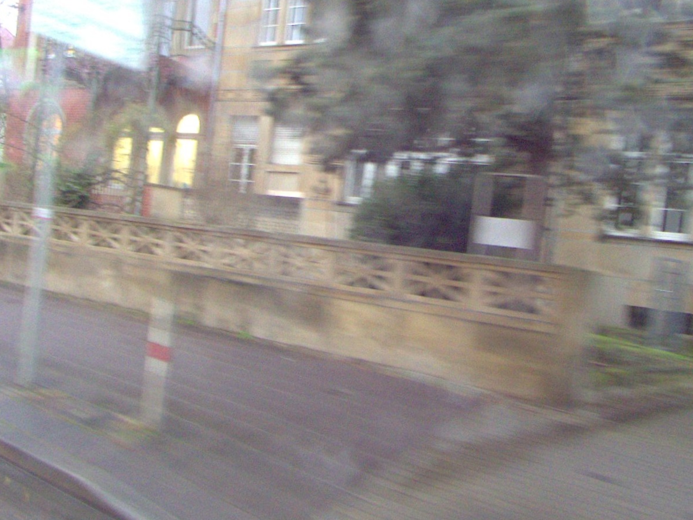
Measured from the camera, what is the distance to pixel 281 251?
758 cm

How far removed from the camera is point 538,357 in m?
5.94

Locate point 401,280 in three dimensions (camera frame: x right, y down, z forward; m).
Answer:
(0.64, 0.23, 6.73)

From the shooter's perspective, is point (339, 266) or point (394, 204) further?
point (394, 204)

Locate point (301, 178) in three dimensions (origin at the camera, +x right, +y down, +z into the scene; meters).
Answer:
(-1.12, -1.98, 14.58)

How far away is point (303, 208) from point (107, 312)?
478 cm

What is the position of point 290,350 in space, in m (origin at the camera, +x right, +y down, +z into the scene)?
(-0.70, 1.09, 7.22)

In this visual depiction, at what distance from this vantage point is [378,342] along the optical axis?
6810 millimetres

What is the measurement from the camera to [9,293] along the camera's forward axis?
9.37 m

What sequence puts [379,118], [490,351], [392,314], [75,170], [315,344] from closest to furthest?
[379,118], [490,351], [392,314], [315,344], [75,170]

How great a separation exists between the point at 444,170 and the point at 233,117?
722 cm

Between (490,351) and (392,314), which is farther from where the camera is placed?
(392,314)

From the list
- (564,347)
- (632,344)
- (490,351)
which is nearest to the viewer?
(564,347)

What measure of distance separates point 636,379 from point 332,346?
3589 mm

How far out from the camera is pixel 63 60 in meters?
4.75

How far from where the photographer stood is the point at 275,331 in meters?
7.52

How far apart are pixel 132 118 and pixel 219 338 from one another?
7.93m

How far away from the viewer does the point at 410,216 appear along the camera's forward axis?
9.66m

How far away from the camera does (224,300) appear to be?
26.0 ft

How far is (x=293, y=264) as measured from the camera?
7489 millimetres

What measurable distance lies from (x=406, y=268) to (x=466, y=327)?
3.19 ft

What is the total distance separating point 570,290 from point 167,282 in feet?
18.3

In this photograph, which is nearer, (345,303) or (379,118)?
(379,118)
